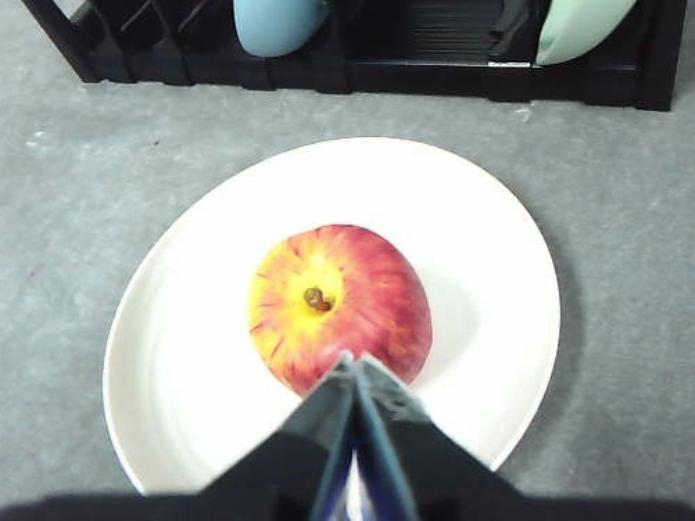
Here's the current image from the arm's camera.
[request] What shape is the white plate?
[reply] The white plate is round.
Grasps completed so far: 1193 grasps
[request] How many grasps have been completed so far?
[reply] 1193 grasps have been completed so far.
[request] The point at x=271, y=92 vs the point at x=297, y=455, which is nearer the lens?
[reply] point at x=297, y=455
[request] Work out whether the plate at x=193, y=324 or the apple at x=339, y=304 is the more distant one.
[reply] plate
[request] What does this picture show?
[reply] A gripper is positioned over a red and yellow apple on a white plate, with a black rack behind it on a grey surface.
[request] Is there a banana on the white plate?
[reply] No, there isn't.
